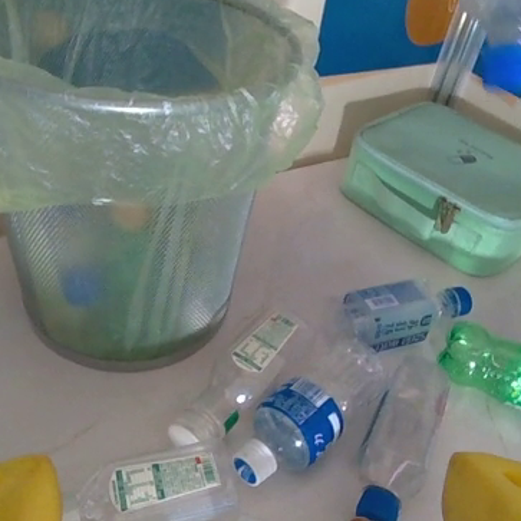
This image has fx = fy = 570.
Q1. Which half of the picture would contain the blue cap near (379, 504), right or left, after a flip that keeps the top and bottom edges where they are?
A1. left

Q2. If a wipe transition reveals the image starting from the left edge, is the gripper revealed before or after the blue cap near (379, 504)?
A2. before

